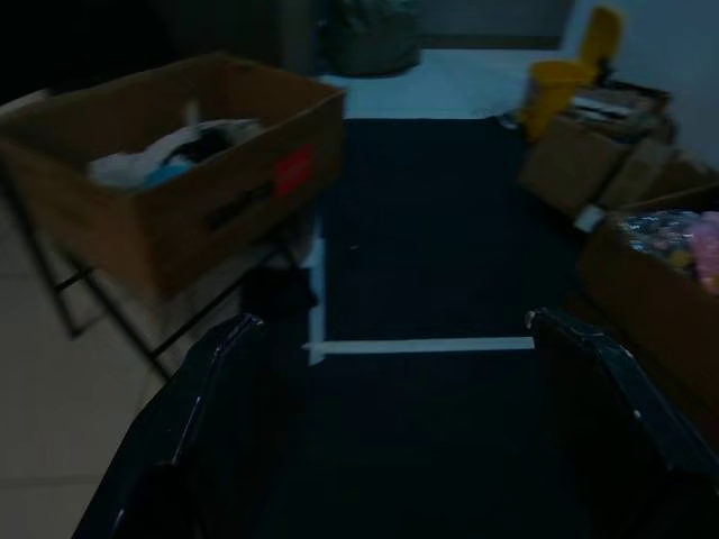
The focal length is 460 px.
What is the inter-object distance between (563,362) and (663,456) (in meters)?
0.029

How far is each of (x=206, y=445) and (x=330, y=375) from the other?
3.131 feet

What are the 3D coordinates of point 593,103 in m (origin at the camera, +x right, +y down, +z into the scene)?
(0.673, -0.479, 1.344)

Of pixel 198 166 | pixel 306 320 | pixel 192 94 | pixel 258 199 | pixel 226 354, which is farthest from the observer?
pixel 306 320

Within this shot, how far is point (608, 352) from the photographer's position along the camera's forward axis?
82 mm

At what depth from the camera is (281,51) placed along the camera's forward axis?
3.307 feet

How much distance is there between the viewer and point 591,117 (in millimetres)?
1340

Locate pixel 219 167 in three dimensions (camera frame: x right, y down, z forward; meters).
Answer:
(-0.191, -0.133, 0.616)

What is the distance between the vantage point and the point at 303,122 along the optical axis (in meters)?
0.742

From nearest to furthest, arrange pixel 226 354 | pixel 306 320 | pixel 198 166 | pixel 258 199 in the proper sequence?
pixel 226 354 → pixel 198 166 → pixel 258 199 → pixel 306 320

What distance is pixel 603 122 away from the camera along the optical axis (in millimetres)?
1317

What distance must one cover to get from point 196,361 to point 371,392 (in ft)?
3.032

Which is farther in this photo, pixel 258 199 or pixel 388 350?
pixel 388 350

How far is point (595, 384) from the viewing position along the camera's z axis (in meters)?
0.079

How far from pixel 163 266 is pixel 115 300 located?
67.1 centimetres

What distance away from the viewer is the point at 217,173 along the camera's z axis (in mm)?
620

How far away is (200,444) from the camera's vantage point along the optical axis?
6.9 cm

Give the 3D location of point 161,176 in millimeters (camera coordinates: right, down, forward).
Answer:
(-303, -137, 693)

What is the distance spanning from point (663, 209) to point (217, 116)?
963mm

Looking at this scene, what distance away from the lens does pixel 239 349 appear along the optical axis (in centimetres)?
8.9

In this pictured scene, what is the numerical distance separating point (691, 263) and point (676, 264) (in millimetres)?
24

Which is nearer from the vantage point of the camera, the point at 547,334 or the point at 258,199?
the point at 547,334
